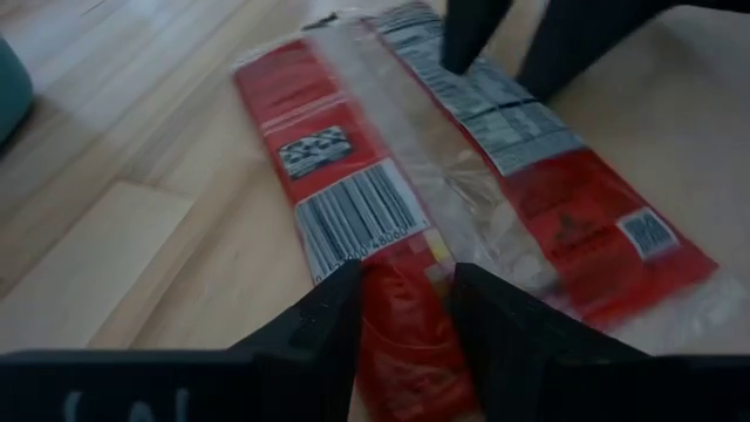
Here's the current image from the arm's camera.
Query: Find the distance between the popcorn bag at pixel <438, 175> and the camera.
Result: 11.6 centimeters.
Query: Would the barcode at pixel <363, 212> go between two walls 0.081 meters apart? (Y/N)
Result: Y.
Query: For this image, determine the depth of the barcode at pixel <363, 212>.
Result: 11.2 centimeters.
